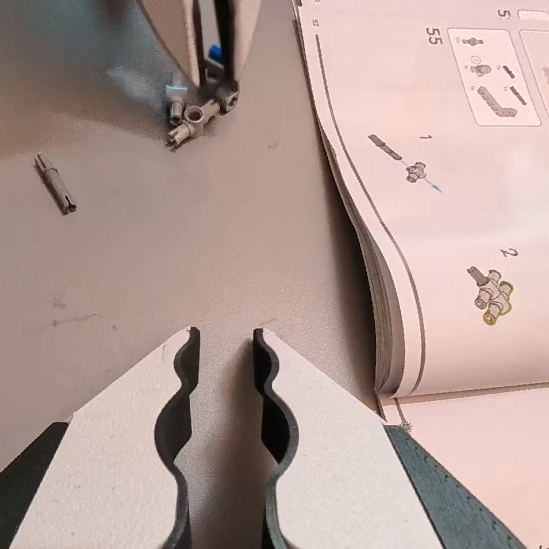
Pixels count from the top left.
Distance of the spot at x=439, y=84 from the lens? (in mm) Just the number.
230
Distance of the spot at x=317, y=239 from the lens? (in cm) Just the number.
18.2
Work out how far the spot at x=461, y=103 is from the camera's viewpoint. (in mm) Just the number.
227
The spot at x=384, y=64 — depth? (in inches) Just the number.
9.0
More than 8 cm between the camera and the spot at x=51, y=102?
Yep
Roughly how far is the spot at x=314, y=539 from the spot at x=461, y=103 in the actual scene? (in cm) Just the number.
20.8
